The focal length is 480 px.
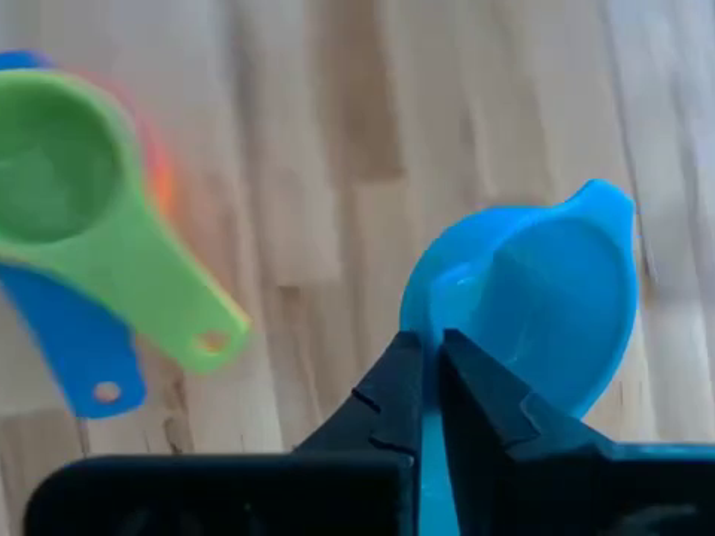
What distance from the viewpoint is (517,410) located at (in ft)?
0.22

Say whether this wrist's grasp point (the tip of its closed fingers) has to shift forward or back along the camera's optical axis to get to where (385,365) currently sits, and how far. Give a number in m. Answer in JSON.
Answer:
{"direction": "back", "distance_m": 0.024}

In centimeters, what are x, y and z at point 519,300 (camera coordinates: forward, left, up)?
(12.8, -4.4, -0.9)

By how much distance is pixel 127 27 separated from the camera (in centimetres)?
25.3

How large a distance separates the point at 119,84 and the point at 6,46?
0.177 feet

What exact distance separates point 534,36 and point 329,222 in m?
0.17

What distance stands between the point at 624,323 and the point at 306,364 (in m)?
0.17

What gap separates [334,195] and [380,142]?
40mm

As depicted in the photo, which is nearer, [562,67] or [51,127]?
[51,127]

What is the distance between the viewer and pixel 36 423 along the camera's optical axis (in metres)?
0.24

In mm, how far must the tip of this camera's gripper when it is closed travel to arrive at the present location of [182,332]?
121

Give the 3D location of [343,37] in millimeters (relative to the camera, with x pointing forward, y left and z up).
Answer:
(268, 8, 128)

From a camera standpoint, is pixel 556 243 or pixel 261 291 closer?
pixel 556 243

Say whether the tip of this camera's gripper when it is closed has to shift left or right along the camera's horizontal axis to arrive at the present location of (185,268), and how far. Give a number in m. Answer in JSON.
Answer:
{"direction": "left", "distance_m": 0.083}

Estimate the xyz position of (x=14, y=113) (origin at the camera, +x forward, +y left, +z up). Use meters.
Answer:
(0.190, 0.131, 0.059)

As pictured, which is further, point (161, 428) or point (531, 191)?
point (531, 191)

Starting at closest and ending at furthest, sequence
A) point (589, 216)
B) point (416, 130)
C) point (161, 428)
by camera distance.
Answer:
point (589, 216) < point (161, 428) < point (416, 130)

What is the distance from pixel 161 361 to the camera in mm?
251

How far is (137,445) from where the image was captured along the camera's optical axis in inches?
9.78

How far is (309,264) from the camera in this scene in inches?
10.31

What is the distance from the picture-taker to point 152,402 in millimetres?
250

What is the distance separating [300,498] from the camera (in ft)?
0.12

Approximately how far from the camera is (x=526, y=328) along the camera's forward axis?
0.13 meters

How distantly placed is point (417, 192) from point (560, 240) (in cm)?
15.2

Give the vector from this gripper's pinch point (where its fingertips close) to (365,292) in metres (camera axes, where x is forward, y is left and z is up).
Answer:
(0.157, 0.012, 0.005)

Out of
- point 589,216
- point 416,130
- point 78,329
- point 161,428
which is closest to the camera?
point 589,216

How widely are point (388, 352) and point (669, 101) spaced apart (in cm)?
30.3
